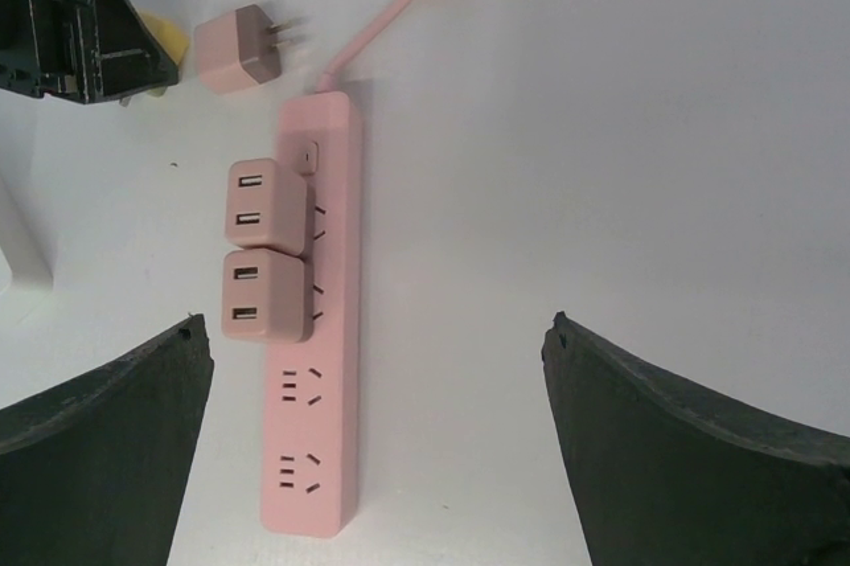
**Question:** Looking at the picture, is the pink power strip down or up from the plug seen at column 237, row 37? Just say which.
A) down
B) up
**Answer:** A

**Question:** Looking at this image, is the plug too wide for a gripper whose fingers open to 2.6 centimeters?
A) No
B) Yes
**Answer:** B

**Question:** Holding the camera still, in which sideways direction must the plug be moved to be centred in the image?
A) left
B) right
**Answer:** B

